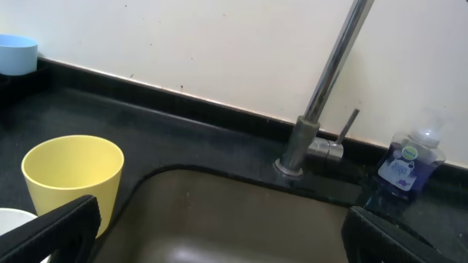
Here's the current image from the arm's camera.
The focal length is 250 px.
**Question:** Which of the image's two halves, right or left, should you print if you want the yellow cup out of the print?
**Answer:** right

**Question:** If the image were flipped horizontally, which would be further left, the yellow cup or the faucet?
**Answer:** the faucet

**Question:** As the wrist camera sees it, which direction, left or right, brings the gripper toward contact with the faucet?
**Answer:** right

